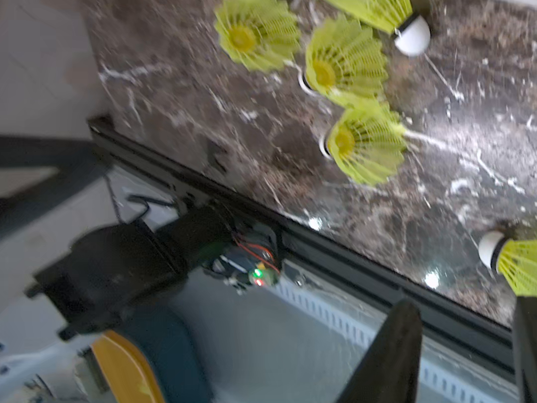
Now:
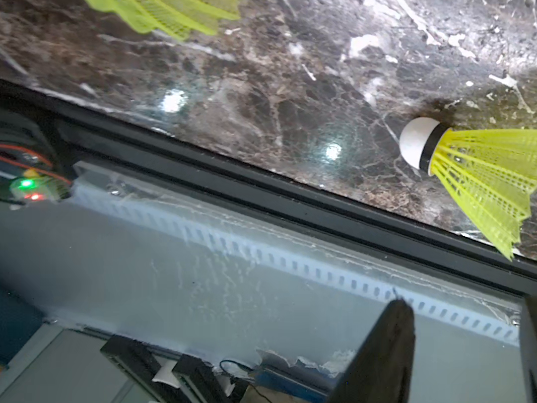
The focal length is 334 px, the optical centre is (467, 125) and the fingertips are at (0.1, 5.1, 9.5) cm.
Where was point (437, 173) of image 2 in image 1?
[501, 270]
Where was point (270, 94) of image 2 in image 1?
[403, 215]
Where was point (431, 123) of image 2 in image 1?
[498, 235]
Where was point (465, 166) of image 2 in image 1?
[518, 264]
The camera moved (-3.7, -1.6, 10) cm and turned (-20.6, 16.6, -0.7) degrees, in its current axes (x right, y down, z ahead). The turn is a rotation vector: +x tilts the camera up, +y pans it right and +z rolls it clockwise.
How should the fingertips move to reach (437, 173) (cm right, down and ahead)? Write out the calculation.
In image 1: (501, 270)
Lens distortion: small
With the camera's turn undone = (501, 270) rotated by (20.6, -16.6, 0.7) degrees = (403, 142)
Parallax in x = 403 - 437 = -34 px
Pixels from centre = 403 - 467 = -64 px
Depth = (focal length × move right - pixels from centre × move ahead) / parallax = (334 × (-3.7) - (-64) × 10) / (-34) = (-1235.8 - (-640)) / (-34) = -595.8 / (-34) = 17.5 cm
Right of the camera = (x - centre x) × depth / focal length = (437 - 467) × 17.5 / 334 = -1.6 cm
Down from the camera = (y - centre y) × depth / focal length = (173 - 125) × 17.5 / 334 = 2.5 cm
Offset = (right, down, depth) - fingertips = (-1.6, 2.5, 17.5) - (0.1, 5.1, 9.5) = (-1.7, -2.6, 8.0) cm
Would closing now pinch that exact spot? no
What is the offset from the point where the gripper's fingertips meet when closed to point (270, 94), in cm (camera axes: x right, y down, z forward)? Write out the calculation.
In image 1: (403, 215)
Lens distortion: small, but non-square pixels can throw off triangulation
Depth by eye ≈ 19.7 cm
Right of the camera ≈ -11.7 cm
Down from the camera ≈ -1.7 cm
Offset = (right, down, depth) - fingertips = (-11.7, -1.7, 19.7) - (0.1, 5.1, 9.5) = (-11.8, -6.8, 10.2) cm
Would closing now pinch that exact spot? no
